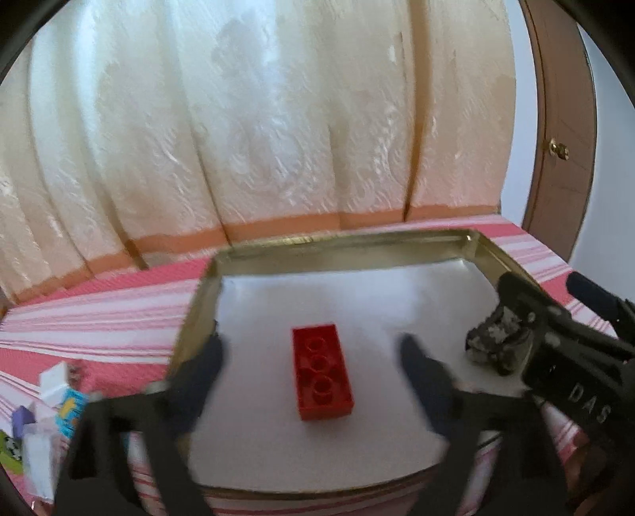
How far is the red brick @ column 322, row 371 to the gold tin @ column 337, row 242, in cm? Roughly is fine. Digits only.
13
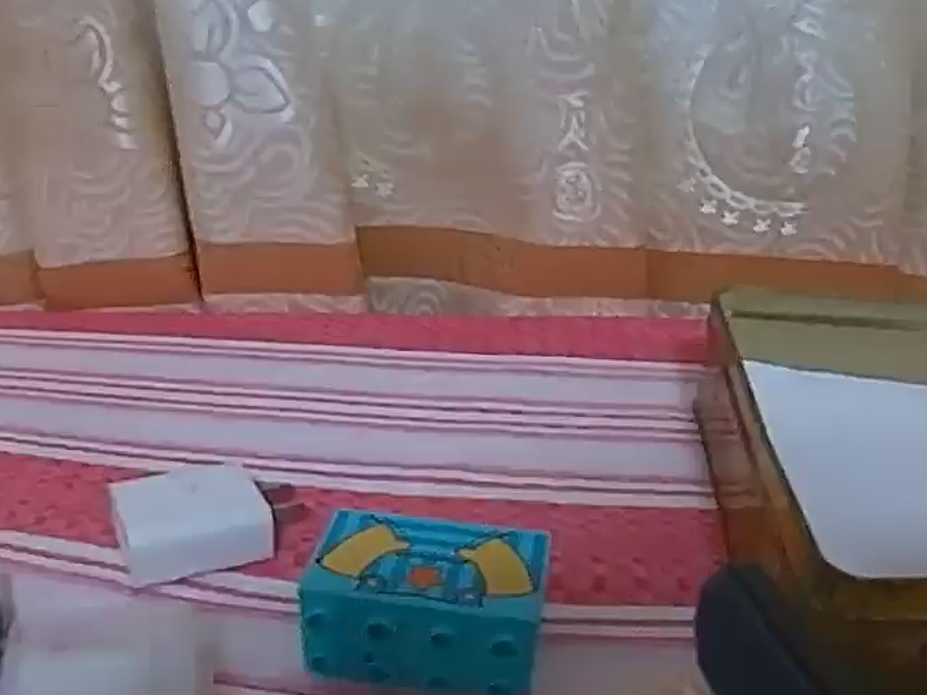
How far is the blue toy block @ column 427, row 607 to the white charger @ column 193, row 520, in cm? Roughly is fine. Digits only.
9
